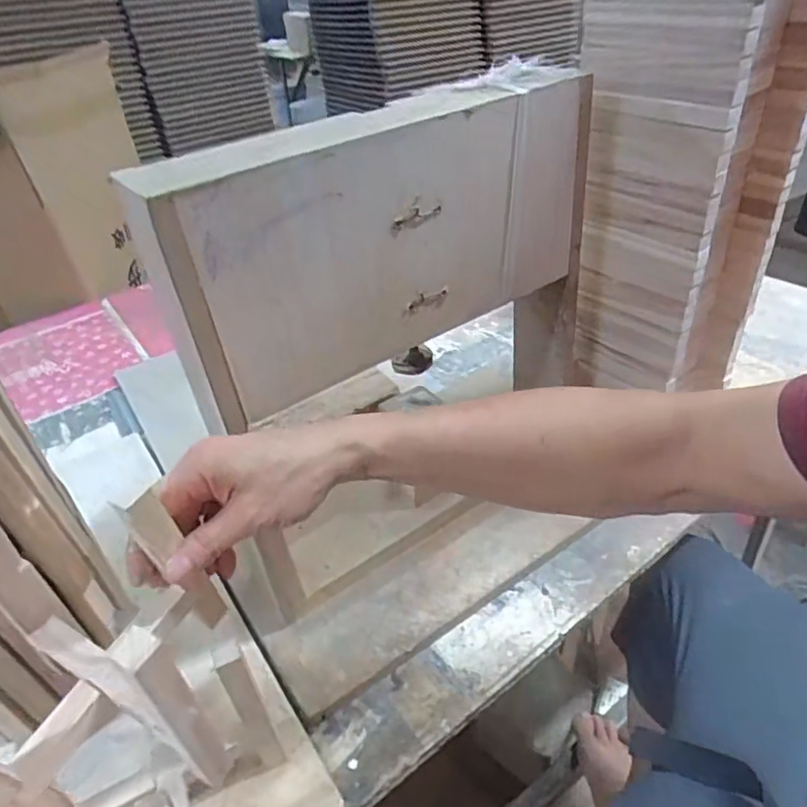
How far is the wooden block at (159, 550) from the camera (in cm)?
38.2
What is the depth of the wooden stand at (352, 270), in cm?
48.8
